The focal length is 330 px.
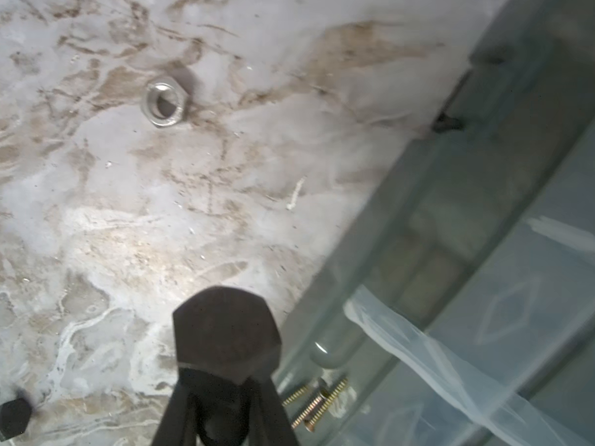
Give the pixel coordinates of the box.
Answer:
(413, 190)

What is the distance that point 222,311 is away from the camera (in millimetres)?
81

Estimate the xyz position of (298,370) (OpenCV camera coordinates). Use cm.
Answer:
(-0.2, 8.3, 21.2)

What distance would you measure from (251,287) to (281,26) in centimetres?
13.4

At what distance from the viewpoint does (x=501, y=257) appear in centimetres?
18.4

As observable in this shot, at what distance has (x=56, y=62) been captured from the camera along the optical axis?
0.161 meters

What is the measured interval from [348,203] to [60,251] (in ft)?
0.587

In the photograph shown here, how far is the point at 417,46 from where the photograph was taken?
6.66 inches

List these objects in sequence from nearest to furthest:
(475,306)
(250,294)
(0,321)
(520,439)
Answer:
(250,294) → (520,439) → (475,306) → (0,321)

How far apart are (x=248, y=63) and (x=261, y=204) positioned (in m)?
0.071

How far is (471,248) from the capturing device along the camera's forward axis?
19.3 centimetres

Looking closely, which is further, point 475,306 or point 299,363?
point 299,363

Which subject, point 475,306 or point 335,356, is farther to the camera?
point 335,356

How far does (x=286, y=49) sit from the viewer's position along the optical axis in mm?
166

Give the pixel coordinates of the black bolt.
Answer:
[226,339]

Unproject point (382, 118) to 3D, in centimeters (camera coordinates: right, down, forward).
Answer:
(4.0, -5.0, 17.7)

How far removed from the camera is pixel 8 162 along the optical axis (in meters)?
0.174

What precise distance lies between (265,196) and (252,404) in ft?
0.383

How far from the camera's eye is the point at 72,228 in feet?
0.609
